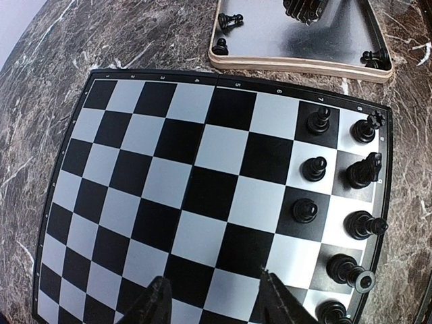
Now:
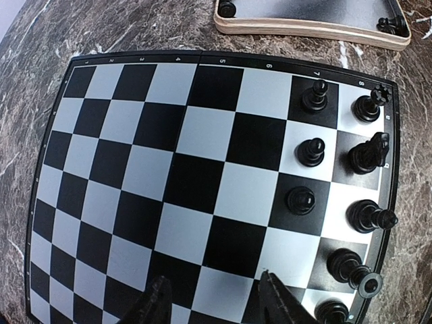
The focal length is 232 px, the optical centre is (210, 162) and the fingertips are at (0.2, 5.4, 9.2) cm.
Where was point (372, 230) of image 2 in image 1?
[367, 237]
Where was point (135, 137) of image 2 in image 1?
[156, 150]
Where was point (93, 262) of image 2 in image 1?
[109, 265]
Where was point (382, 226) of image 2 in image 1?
[375, 232]
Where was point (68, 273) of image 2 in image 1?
[82, 275]
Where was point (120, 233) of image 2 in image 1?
[138, 237]
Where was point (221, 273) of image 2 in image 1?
[233, 274]
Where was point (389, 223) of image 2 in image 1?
[381, 229]
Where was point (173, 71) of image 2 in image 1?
[193, 92]
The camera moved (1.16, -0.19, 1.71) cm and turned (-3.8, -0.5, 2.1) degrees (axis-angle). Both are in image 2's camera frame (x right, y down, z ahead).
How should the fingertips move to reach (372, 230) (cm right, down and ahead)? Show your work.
Same point in image 1: (367, 237)
Lens distortion: too large to triangulate
Depth by eye ≈ 10.3 cm
Right of the camera ≈ 9.0 cm
Down from the camera ≈ 3.7 cm
Offset = (right, down, depth) − fingertips = (9.0, 3.7, 10.3) − (0.2, 5.4, 9.2) = (8.8, -1.7, 1.1) cm
Between the fingers? no
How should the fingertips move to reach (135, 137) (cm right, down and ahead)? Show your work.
Same point in image 1: (156, 150)
Lens distortion: too large to triangulate
Depth by eye ≈ 15.2 cm
Right of the camera ≈ -5.1 cm
Down from the camera ≈ -1.7 cm
Offset = (right, down, depth) − fingertips = (-5.1, -1.7, 15.2) − (0.2, 5.4, 9.2) = (-5.3, -7.1, 6.0) cm
Between the fingers? no
